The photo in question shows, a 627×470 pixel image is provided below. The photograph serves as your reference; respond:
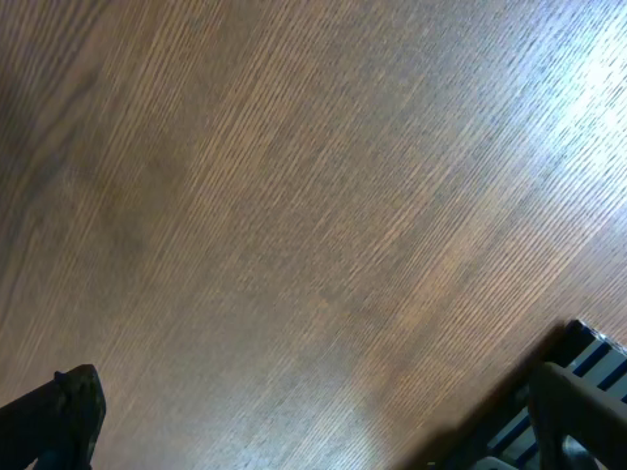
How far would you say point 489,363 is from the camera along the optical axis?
288 millimetres

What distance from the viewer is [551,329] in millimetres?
277

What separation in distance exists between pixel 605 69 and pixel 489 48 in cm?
6.1

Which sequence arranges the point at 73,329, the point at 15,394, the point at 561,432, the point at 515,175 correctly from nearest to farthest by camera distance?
the point at 561,432
the point at 515,175
the point at 73,329
the point at 15,394

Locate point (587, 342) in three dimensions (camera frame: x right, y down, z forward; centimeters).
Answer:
(16.9, 6.7, 26.3)

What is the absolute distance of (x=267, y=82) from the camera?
22.5 cm

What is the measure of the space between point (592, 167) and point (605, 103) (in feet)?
0.113

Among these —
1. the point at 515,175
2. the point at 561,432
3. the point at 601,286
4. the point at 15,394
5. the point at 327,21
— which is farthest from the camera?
the point at 15,394

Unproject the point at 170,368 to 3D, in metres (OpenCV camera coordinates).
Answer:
(-0.101, 0.095, 0.297)

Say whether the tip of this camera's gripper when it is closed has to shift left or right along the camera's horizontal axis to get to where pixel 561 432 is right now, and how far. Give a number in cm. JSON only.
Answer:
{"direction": "right", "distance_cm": 4.7}

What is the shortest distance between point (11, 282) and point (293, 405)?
0.687ft

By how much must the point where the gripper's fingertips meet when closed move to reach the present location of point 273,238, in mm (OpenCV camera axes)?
(-22, -32, 163)

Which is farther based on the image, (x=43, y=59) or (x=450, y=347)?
(x=450, y=347)

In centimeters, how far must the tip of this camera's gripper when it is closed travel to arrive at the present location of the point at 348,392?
22.1

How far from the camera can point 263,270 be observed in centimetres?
26.6

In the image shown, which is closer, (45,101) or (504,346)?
(45,101)

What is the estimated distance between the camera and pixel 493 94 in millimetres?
224

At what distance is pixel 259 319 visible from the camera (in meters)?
0.280

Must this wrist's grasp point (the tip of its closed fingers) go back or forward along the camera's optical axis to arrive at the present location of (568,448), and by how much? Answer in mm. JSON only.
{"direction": "back", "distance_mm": 19}

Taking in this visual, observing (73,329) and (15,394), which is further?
(15,394)

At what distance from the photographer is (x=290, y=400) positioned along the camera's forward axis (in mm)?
304

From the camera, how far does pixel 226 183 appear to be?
0.247 m

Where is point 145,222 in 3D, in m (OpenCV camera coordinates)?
(-0.103, -0.008, 0.257)

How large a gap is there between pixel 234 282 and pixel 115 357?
10.8 cm

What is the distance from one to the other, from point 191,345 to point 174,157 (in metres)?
0.130

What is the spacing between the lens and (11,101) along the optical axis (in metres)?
0.232

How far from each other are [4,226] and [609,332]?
1.287 feet
